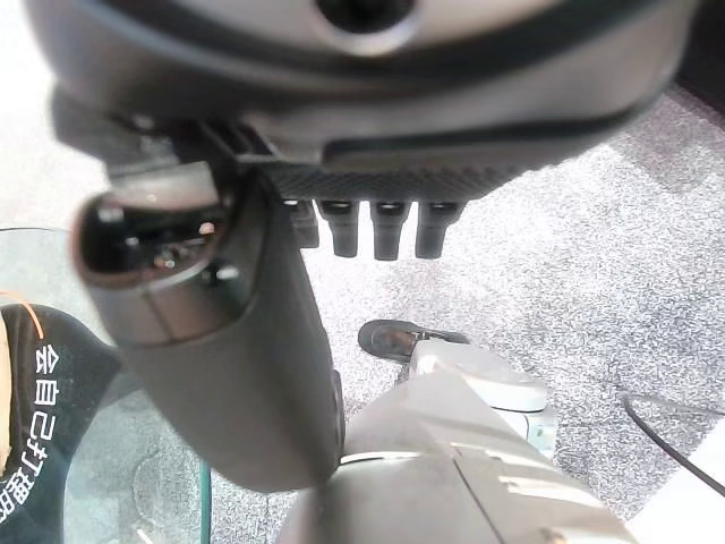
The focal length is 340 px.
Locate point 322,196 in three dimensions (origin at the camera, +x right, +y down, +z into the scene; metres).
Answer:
(-0.009, -0.021, 0.084)

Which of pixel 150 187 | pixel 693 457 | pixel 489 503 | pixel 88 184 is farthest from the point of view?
pixel 88 184

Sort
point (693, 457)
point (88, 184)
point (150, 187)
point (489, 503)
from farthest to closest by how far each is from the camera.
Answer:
point (88, 184), point (693, 457), point (489, 503), point (150, 187)

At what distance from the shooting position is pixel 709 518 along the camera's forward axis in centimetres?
50.8

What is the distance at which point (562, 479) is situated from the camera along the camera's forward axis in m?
0.104

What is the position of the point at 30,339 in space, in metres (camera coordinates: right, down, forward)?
(-0.301, 0.052, 0.309)

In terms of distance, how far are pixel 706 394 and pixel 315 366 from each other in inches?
28.84

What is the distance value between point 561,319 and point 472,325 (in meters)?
0.143

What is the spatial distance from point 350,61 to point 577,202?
2.170 feet

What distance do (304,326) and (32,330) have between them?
0.383 meters

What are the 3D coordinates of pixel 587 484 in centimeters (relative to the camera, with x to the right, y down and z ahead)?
(35.8, 31.9, 53.8)

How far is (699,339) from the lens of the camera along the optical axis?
0.536 m

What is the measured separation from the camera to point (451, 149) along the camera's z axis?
0.053 m

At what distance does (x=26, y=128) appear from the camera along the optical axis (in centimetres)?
81.7

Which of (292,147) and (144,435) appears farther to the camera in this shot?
(144,435)

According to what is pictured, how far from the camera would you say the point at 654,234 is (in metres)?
0.561

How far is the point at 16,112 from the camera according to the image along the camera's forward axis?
829 mm

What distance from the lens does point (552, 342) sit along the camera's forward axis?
0.569m

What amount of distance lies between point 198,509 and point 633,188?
946mm

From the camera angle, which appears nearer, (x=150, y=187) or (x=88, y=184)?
(x=150, y=187)

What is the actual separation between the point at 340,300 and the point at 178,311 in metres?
0.580

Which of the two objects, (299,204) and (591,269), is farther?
(591,269)

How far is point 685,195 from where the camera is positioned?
22.00 inches
